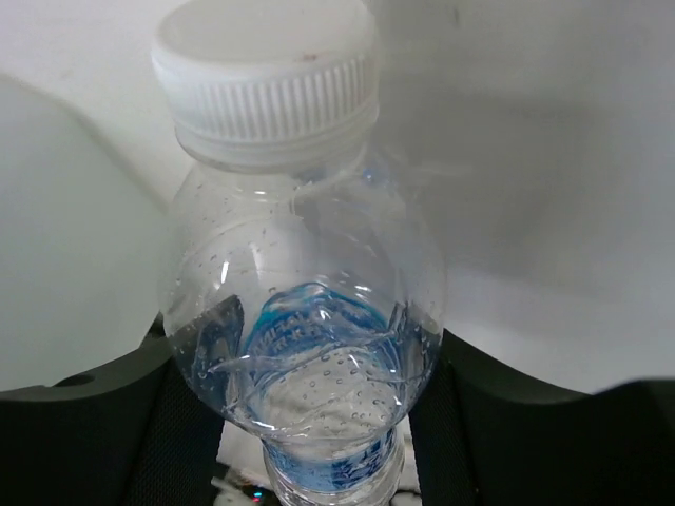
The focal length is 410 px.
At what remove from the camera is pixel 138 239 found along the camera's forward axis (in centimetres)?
19.0

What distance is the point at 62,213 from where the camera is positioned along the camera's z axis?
6.33 inches

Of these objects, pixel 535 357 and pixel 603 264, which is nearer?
pixel 603 264

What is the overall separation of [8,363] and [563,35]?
7.69 inches

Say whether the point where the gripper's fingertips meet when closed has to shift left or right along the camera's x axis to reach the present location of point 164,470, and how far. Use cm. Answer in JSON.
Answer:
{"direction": "left", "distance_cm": 1.8}

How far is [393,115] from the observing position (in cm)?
11.6

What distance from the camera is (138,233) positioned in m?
0.189

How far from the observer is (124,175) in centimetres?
18.0

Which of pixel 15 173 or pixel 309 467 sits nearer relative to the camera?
pixel 309 467

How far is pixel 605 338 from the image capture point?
16.2 cm

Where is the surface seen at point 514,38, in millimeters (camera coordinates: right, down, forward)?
(40, -50, 92)

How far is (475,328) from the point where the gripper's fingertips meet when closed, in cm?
7.8

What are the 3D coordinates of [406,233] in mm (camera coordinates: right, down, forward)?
(24, -9, 148)

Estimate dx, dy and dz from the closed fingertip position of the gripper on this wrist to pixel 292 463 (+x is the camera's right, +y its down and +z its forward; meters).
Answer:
(-0.005, 0.035, -0.045)

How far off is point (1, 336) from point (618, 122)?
0.658 ft

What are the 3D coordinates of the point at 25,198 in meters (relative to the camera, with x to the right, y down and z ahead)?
(-0.115, -0.022, 0.151)

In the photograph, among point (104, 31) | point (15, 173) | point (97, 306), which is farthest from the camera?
point (97, 306)

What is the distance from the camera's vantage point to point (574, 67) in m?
0.093

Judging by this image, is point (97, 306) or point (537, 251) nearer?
point (537, 251)

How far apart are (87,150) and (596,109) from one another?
0.596 feet

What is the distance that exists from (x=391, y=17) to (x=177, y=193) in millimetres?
119

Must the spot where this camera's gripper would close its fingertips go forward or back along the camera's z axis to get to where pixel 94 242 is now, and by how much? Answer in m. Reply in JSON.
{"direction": "forward", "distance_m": 0.022}

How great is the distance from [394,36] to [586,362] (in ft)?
0.519

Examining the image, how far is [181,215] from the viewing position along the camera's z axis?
0.589 feet

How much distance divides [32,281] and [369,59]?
0.142 metres

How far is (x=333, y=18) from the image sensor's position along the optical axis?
100 millimetres

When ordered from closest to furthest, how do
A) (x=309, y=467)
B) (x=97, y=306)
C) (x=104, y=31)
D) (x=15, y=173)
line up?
(x=309, y=467), (x=104, y=31), (x=15, y=173), (x=97, y=306)
